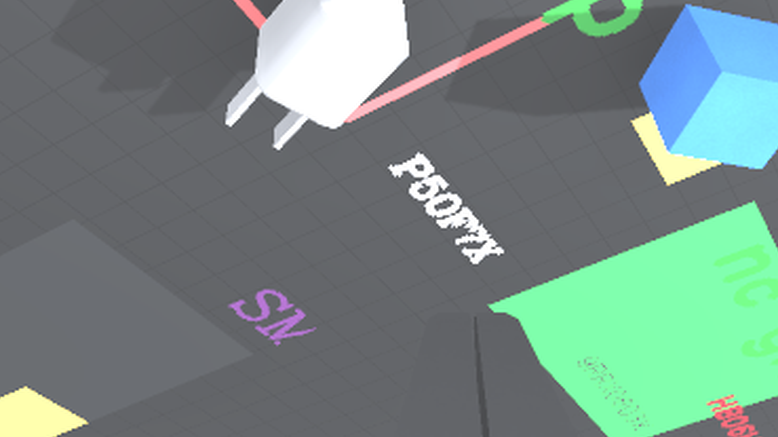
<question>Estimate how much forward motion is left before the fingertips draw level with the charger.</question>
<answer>6.7 cm</answer>
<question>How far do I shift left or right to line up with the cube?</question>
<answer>6.0 cm to the right</answer>
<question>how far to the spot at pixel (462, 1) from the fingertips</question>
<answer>9.4 cm</answer>
